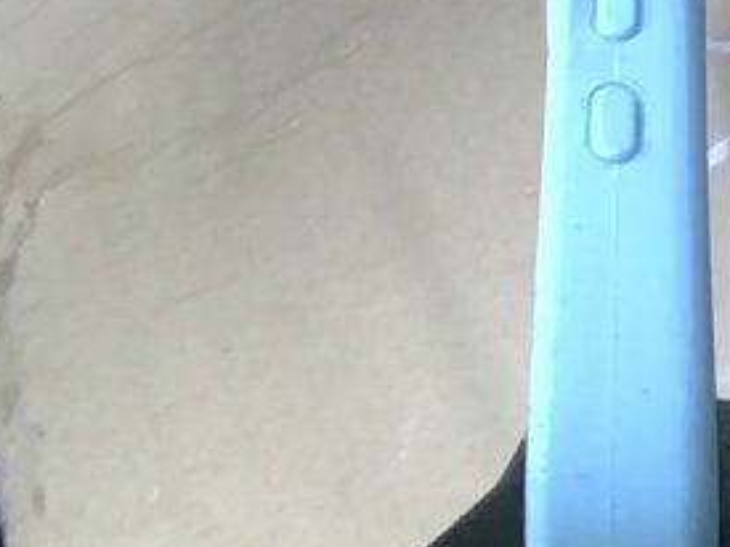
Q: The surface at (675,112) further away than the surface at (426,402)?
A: nope
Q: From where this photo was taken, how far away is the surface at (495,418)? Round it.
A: about 23 cm
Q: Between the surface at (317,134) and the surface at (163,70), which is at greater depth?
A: the surface at (163,70)
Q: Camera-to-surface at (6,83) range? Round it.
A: about 41 cm
